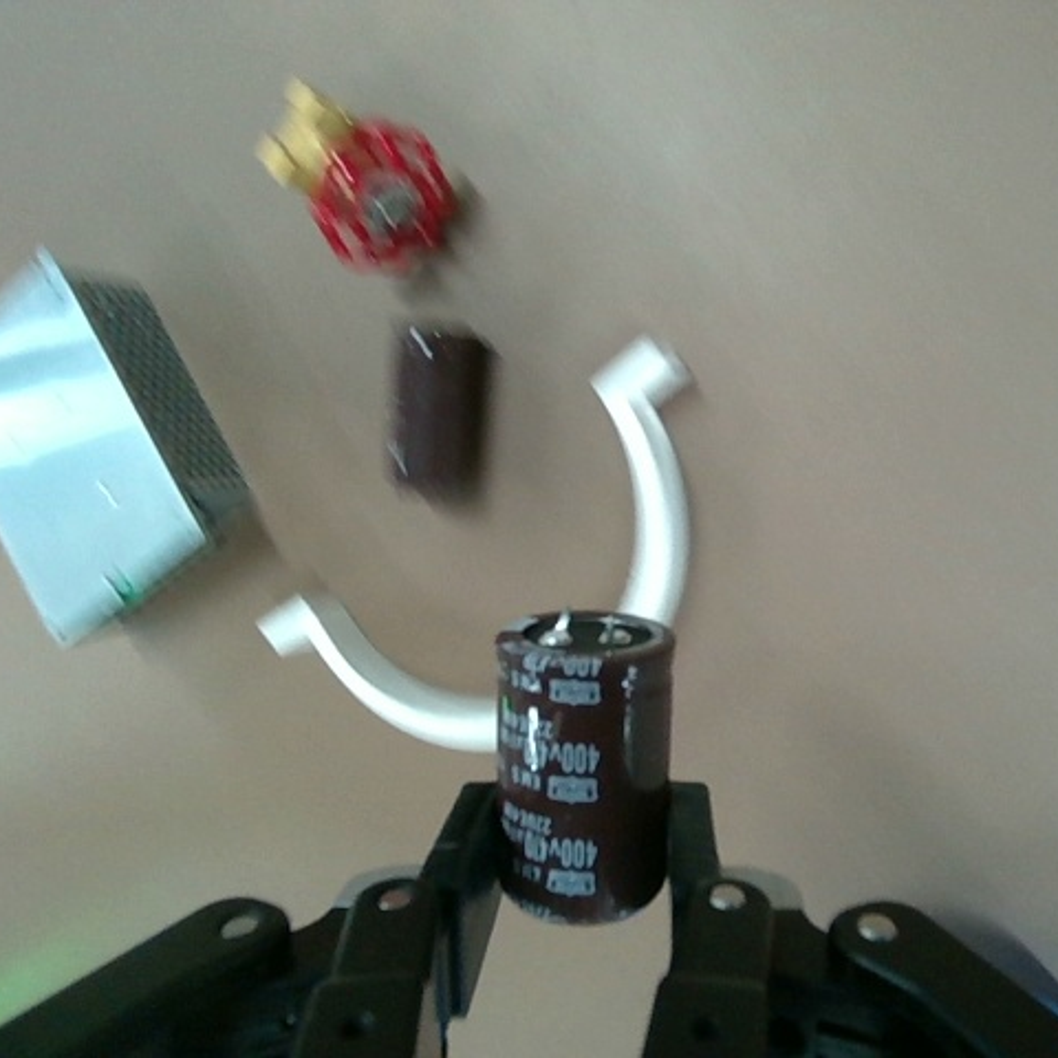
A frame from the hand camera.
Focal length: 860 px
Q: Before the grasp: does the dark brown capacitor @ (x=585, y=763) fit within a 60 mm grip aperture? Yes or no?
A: Yes.
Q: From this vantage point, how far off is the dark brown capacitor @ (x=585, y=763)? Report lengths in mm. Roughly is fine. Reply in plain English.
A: 138 mm from the camera.
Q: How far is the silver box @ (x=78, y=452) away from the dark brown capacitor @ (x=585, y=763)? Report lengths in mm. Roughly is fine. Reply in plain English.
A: Approximately 310 mm.
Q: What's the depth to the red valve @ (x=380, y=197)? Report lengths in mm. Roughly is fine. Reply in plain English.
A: 295 mm, roughly.
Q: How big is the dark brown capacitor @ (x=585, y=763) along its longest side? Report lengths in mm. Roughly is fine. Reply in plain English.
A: It comes to about 54 mm.
